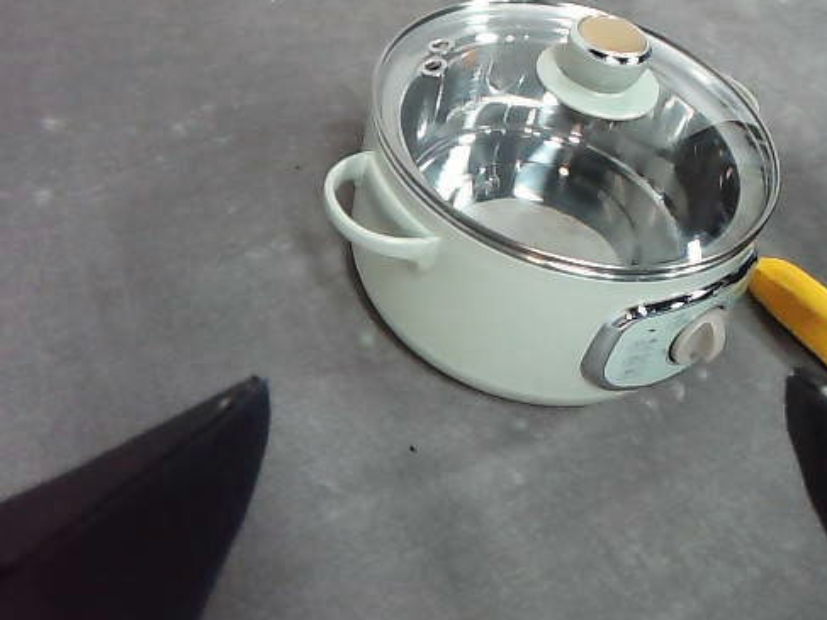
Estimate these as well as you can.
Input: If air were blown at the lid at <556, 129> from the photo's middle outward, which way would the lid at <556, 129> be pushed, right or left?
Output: Right.
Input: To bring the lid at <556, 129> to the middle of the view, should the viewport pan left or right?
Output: Right.
